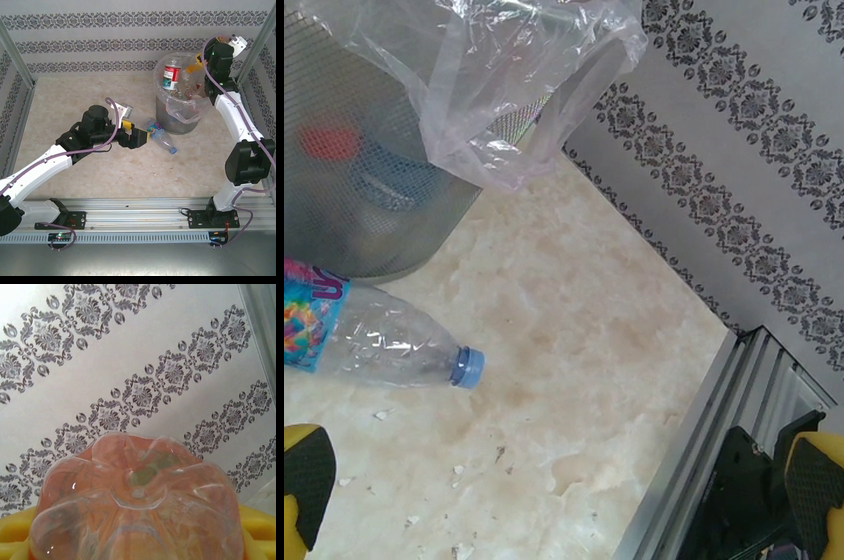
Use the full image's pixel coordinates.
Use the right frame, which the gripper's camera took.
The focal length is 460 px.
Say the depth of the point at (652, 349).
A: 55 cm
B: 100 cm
A: 55 cm

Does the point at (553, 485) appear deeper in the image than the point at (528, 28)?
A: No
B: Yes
B: Yes

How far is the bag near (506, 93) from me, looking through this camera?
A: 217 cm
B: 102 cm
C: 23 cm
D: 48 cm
C: 23 cm

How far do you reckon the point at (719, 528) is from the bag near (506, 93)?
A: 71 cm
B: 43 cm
B: 43 cm

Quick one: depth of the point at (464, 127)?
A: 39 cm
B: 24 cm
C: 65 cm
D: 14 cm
B: 24 cm

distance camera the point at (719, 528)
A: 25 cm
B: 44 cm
B: 44 cm

